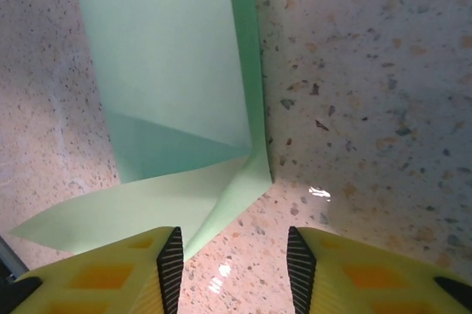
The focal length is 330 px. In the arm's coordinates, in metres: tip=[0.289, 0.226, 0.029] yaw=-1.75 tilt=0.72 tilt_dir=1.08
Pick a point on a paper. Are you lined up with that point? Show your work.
Paper: at (169, 48)
Spot straight below the gripper: (278, 210)
Gap right in the image ≈ -0.047 m
Gap up in the image ≈ 0.051 m
Image right, in the arm's axes = (cos(yaw), sin(yaw)) = (cos(-1.75), sin(-1.75)) = (-0.178, -0.984)
Image up, in the arm's axes = (-sin(yaw), cos(yaw)) = (0.984, -0.178)
Move = gap right × image right + gap up × image up = -0.047 × (-0.178, -0.984) + 0.051 × (0.984, -0.178) = (0.059, 0.037) m
Goal = tip + move = (0.289, 0.226) + (0.059, 0.037) = (0.348, 0.263) m
Distance to move = √(0.059² + 0.037²) = 0.070 m
Lined up (within 0.02 m)? 0.070 ≥ 0.02, so no
